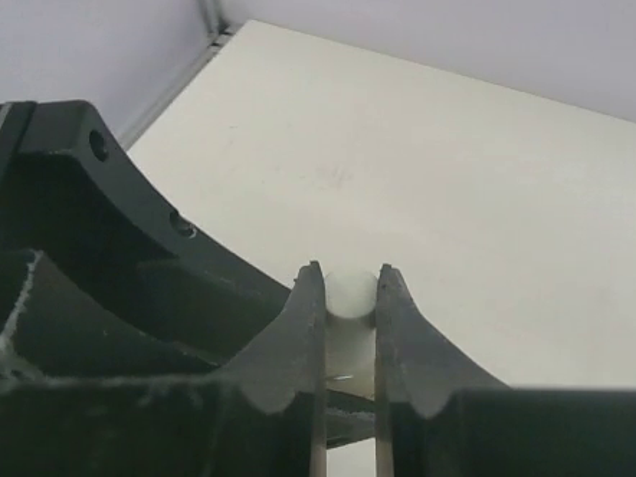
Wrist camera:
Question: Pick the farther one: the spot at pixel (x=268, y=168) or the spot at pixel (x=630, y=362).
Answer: the spot at pixel (x=268, y=168)

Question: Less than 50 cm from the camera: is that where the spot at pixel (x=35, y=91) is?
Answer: no

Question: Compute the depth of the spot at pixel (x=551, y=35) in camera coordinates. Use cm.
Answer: around 64.1 cm

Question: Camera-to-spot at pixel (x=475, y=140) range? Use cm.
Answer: around 68.6 cm

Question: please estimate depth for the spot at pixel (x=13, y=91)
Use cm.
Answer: around 65.5 cm

